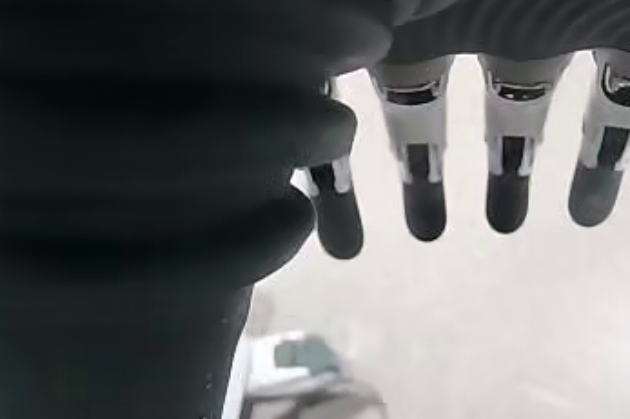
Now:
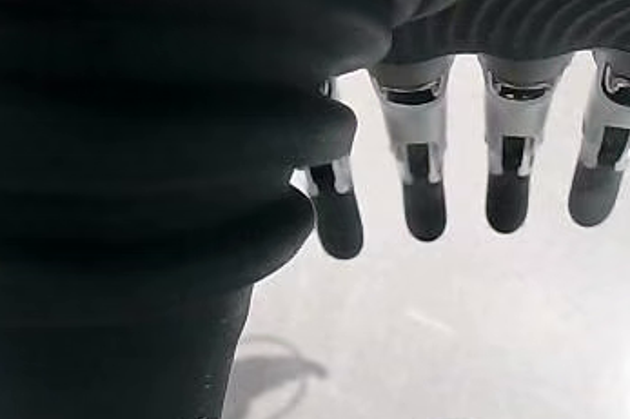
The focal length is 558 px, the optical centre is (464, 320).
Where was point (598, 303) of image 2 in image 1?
out of view
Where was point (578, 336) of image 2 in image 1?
out of view
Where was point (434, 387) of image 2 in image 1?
out of view
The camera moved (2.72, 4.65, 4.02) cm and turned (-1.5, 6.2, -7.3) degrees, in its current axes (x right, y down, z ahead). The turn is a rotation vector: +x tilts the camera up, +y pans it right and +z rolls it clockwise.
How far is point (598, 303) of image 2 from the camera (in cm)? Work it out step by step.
Match in image 1: out of view, so can't triangulate
Depth by eye: about 53.7 cm
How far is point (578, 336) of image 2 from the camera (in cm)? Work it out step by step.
Match in image 1: out of view, so can't triangulate
Depth by eye: about 53.7 cm
